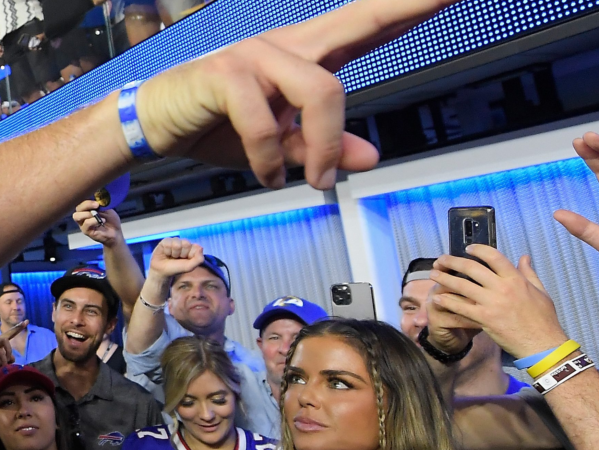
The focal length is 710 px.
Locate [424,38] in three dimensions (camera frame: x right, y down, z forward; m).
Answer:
(0.71, -1.07, 4.28)

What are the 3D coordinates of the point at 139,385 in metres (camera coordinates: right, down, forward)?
(-0.72, 0.73, 3.12)

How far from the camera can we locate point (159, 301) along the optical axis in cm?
309

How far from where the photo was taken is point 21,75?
6689mm

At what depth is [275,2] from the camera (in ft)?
15.1

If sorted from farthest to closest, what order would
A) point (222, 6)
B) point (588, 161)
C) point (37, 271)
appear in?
point (37, 271) → point (222, 6) → point (588, 161)

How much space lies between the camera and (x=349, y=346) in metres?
1.87

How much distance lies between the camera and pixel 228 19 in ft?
15.8

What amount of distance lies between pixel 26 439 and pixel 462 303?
5.60 feet

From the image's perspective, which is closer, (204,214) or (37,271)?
(204,214)

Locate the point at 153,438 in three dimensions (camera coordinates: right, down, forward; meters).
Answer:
(-0.57, 0.84, 2.70)

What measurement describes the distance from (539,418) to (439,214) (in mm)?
3646

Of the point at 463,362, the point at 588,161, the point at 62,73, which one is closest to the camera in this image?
the point at 588,161

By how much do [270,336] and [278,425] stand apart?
0.40 metres

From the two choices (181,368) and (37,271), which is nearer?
(181,368)

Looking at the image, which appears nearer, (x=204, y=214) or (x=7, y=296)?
(x=7, y=296)

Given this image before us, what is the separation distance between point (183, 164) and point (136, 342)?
3.06 m

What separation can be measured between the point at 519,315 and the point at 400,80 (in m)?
3.16

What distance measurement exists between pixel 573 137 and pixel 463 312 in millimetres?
3348

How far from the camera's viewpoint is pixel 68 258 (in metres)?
8.96

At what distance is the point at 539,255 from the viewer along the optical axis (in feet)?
17.4

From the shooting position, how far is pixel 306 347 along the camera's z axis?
191 centimetres

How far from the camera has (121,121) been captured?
0.60 metres
